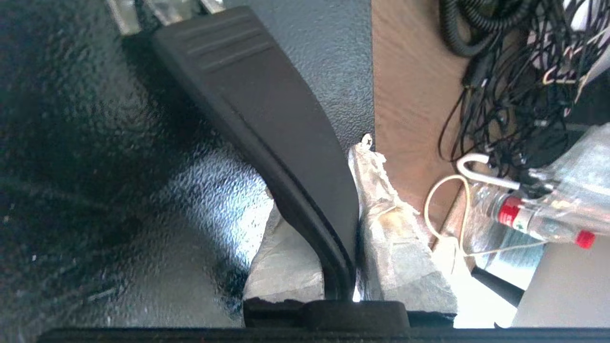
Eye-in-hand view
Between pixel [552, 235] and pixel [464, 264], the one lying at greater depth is pixel [464, 264].
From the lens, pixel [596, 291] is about 648 mm away.
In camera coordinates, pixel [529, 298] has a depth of 730 mm.
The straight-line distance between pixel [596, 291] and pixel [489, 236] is 235 mm.
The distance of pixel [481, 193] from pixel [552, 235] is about 164 mm.
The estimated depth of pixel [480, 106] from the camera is 680 mm.
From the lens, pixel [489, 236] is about 840 mm away.
